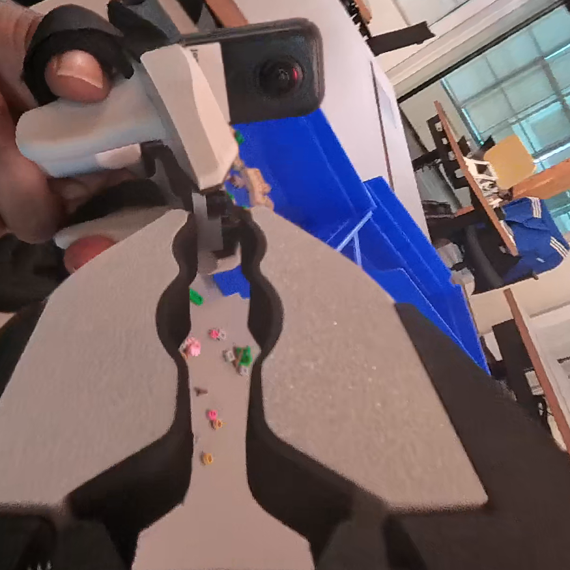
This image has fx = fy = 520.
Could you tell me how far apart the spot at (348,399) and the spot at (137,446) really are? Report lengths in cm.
About 3.1 centimeters.
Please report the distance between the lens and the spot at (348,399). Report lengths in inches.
It's roughly 3.1 inches from the lens.
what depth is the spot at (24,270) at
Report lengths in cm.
That's 28.0 centimeters.
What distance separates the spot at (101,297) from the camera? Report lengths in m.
I'd estimate 0.093 meters.
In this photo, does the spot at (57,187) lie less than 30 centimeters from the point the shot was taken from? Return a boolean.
true
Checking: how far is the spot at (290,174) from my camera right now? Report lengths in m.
It's roughly 0.695 meters from the lens.
